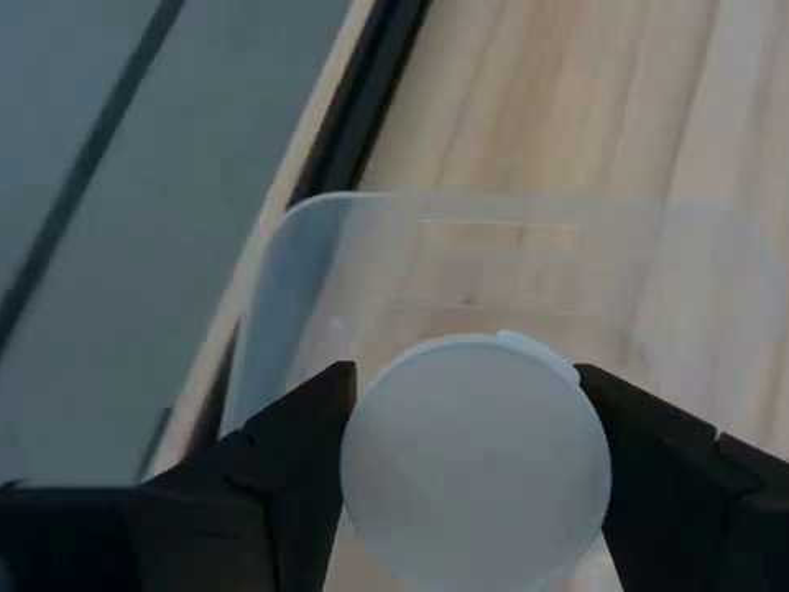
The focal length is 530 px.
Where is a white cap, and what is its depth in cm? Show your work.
Position in the image: (477, 461)
Edge pixels: (342, 471), (606, 455)
Span in the image = √((606 - 342)² + (471 - 455)²) = 264 px
Actual span ≈ 4.3 cm
Distance from the camera = focal length × actual span / span in the image = 530 × 4.3 / 264 = 8.6 cm
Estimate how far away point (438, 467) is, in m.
0.085
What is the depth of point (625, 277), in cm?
20.7
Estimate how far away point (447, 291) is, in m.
0.213
